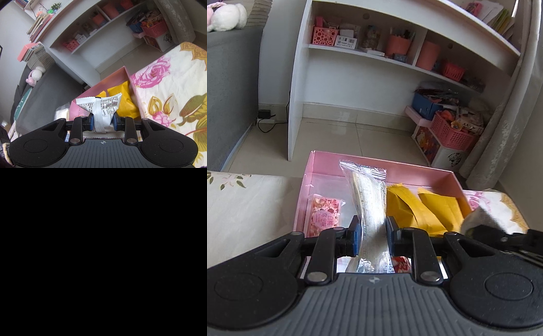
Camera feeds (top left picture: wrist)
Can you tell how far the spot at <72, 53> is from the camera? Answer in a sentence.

I'd say 84.7 centimetres.

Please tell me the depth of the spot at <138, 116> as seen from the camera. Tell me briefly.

18.6 centimetres.

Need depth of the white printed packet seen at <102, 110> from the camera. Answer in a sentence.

The white printed packet seen at <102, 110> sits about 12.3 centimetres away.

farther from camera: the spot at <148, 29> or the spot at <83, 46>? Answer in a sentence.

The spot at <83, 46> is farther.

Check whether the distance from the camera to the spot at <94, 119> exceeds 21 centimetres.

no

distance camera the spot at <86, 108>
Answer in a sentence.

The spot at <86, 108> sits about 12.9 centimetres away.

